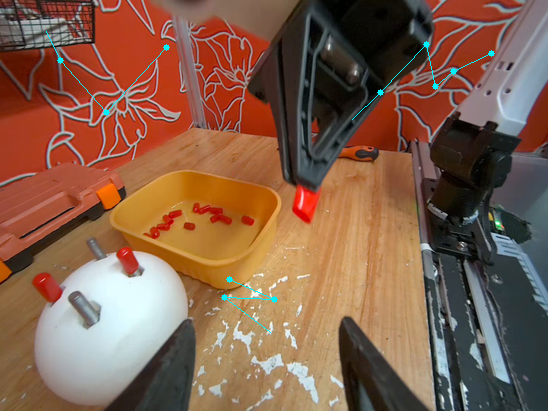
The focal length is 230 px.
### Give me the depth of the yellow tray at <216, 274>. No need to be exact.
~27 centimetres

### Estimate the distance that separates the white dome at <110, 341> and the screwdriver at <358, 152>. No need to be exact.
~56 centimetres

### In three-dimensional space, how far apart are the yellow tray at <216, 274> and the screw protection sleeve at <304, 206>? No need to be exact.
~18 centimetres

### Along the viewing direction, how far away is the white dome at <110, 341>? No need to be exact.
~17 centimetres

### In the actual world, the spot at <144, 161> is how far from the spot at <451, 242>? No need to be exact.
~70 centimetres

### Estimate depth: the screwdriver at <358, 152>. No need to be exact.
~56 centimetres

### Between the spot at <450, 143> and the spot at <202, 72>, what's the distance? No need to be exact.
~77 centimetres

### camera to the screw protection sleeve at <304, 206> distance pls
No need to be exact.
~13 centimetres

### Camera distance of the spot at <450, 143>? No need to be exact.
~34 centimetres

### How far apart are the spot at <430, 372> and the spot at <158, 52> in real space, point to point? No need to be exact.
~91 centimetres

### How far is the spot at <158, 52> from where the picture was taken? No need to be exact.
~69 centimetres

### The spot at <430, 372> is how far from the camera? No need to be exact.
~23 centimetres

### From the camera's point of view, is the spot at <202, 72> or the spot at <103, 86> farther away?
the spot at <202, 72>

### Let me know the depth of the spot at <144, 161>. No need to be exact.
~62 centimetres

